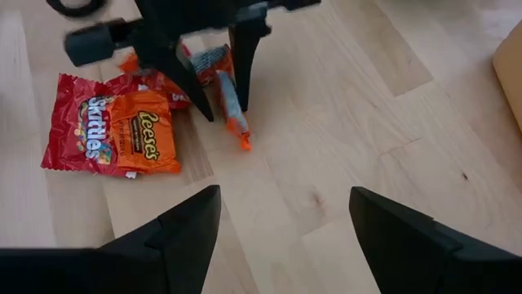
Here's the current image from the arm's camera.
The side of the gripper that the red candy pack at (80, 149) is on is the left.
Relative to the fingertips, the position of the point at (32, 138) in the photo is higher.
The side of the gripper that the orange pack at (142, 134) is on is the left.
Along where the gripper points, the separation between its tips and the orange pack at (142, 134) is 11.6 cm.
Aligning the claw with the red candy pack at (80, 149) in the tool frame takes 16.4 cm left and 2.2 cm down.
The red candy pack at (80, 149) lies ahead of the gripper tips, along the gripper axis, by 10.7 cm.
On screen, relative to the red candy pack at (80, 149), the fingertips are lower.
